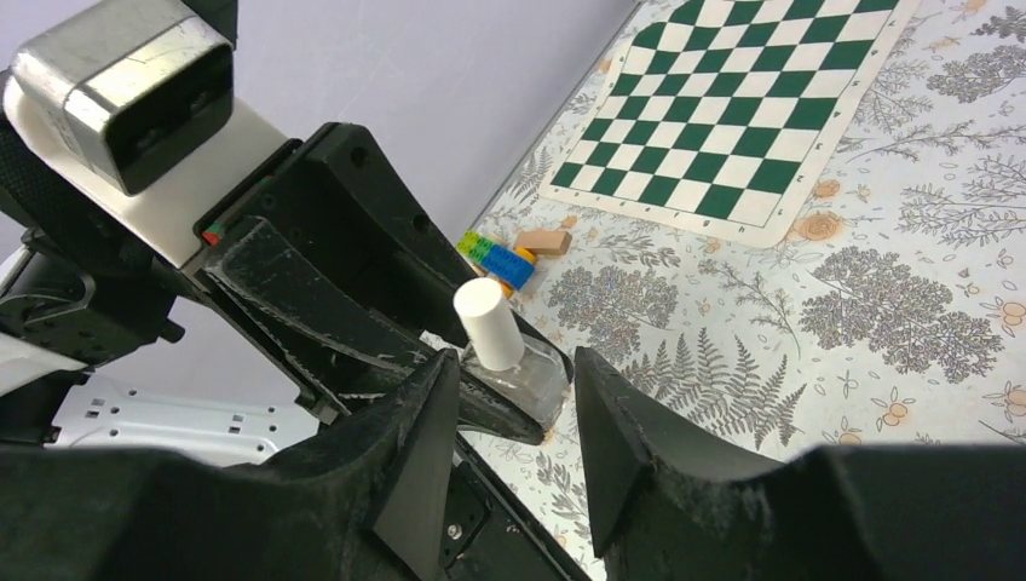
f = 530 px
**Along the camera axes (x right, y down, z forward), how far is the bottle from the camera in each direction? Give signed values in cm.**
(-0.1, 2.2, 17.3)

